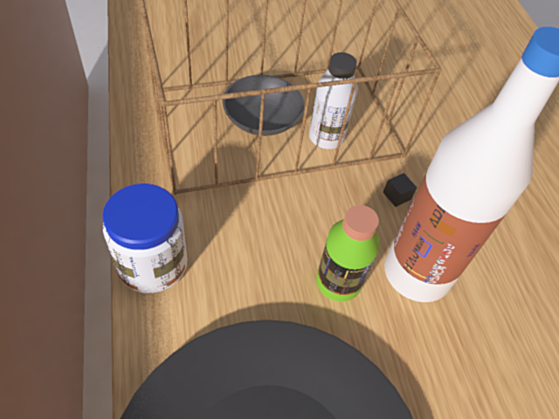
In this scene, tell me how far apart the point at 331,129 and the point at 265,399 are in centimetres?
32.1

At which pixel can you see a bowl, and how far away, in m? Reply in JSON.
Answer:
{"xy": [275, 106], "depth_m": 0.707}

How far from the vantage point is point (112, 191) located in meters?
0.61

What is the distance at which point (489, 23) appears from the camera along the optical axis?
2.834ft

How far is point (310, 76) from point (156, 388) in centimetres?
46.8

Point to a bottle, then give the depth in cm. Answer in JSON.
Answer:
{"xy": [348, 254], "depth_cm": 48.7}

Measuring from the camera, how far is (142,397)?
0.46 meters

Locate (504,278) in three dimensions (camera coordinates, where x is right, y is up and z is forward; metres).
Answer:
(0.247, -0.076, 0.588)

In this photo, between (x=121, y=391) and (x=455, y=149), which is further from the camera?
(x=121, y=391)

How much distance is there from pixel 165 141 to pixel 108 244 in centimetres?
17.6

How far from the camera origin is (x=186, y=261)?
1.817ft

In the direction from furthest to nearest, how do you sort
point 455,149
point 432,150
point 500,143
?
point 432,150
point 455,149
point 500,143

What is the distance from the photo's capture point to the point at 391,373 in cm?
51.6

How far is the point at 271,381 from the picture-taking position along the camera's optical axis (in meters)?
0.50

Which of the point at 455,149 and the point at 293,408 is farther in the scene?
the point at 293,408

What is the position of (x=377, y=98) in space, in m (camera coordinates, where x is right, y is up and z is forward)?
(0.135, 0.153, 0.739)

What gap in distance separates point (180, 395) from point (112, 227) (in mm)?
160

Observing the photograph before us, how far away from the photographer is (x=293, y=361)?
0.50 meters

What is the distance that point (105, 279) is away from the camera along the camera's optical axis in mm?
1454
